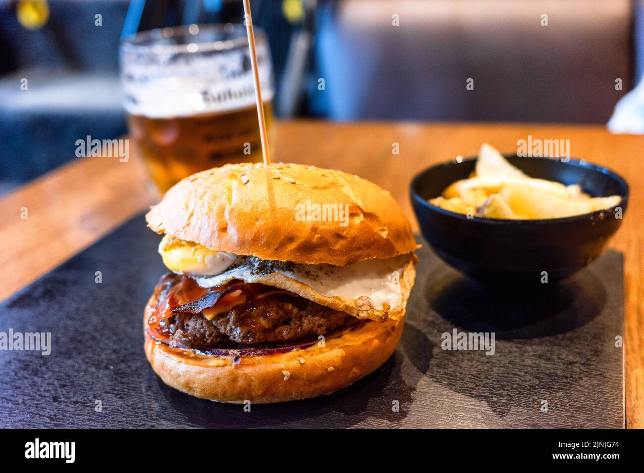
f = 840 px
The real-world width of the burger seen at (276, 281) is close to 124 millimetres.
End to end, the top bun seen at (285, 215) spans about 111 millimetres.
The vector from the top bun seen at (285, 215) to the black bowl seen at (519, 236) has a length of 112 millimetres.
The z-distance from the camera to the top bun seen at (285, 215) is 356 millimetres.
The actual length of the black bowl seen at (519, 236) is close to 96 millimetres.
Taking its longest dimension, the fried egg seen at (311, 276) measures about 108 millimetres.
